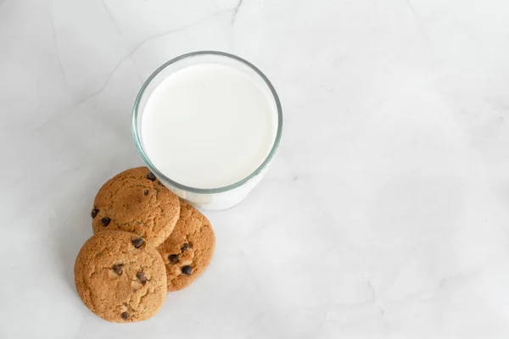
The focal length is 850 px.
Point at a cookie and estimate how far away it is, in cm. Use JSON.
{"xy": [120, 277], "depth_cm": 49.0}
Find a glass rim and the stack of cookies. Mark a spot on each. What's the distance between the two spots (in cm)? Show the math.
Glass rim: at (191, 188), depth ≈ 46.9 cm
Stack of cookies: at (139, 248), depth ≈ 49.1 cm
Difference across the image ≈ 4.7 cm
Depth difference = 49.1 − 46.9 = 2.2 cm
Distance = √(difference across the image² + depth difference²) = √(4.7² + 2.2²) = 5.2 cm
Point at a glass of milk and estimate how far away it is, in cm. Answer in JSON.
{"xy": [207, 126], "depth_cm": 48.3}
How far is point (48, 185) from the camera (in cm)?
54.1
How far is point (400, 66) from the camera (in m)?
0.568
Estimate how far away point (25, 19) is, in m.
0.563
